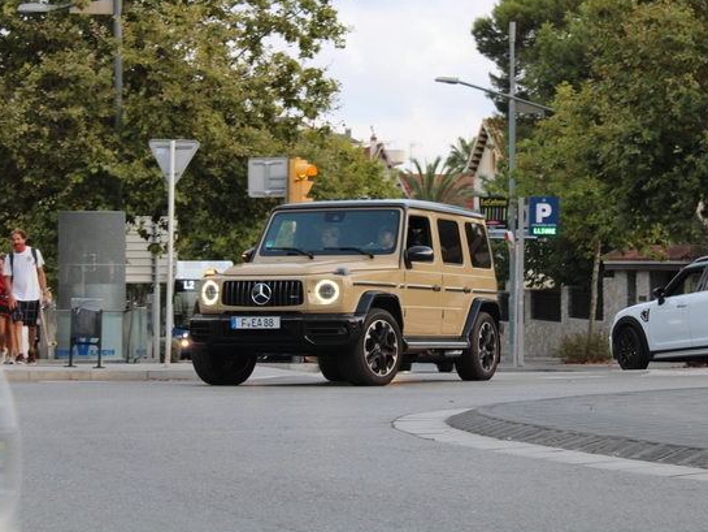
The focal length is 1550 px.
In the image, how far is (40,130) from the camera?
32219mm

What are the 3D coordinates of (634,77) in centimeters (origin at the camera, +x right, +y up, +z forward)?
(551, 370, 3047)

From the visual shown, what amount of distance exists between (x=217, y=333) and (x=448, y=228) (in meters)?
3.40

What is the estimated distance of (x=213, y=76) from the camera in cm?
3218

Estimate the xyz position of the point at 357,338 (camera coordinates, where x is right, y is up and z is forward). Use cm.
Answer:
(4, -71, 1513)

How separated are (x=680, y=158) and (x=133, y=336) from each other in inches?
486

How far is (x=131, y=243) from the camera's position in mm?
36630

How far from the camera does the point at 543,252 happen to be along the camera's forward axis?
56.1m

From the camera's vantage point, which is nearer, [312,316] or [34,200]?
[312,316]

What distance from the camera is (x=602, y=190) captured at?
109ft

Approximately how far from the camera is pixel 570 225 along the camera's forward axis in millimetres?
44114

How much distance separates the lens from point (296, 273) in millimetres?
15267

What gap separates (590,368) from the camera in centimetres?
3050

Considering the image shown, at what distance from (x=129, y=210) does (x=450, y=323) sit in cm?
1695

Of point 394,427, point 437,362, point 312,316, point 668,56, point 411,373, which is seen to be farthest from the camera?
point 668,56

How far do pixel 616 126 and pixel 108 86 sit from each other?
1037cm

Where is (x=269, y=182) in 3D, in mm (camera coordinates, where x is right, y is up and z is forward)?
(-1205, 1186, 22139)

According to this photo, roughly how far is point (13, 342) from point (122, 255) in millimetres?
4125

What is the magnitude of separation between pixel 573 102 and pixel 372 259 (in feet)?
81.0

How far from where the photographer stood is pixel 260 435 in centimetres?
1022

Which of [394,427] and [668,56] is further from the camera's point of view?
[668,56]

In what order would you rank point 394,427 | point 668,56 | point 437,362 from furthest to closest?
point 668,56
point 437,362
point 394,427

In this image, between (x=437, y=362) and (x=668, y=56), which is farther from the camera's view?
(x=668, y=56)
